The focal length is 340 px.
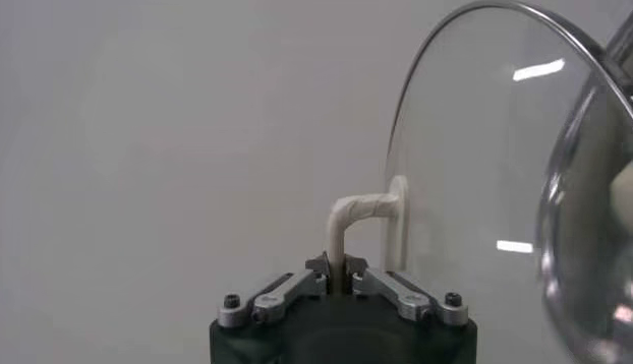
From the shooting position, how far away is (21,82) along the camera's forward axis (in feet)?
2.043

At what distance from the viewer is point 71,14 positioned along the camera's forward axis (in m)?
0.616

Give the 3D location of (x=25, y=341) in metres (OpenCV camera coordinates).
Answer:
(-0.538, 0.294, 0.610)

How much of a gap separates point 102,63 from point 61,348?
1.721 feet

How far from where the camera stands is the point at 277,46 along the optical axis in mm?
574

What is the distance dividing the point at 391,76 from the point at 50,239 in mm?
675

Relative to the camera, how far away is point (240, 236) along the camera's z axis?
565 millimetres

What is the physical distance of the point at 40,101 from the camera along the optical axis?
2.025 feet

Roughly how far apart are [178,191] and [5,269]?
0.373 m

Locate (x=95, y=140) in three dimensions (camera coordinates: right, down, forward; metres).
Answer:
(-0.403, -0.075, 0.603)

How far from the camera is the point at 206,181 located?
57.6cm

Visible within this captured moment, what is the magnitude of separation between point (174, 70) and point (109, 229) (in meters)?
0.308

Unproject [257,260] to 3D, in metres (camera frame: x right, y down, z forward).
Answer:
(-0.098, 0.132, 0.559)

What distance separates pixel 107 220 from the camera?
596 mm

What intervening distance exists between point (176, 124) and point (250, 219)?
21.6 centimetres

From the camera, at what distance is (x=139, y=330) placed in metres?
0.580

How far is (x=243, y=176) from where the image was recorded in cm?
56.8

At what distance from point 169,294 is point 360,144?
0.416m
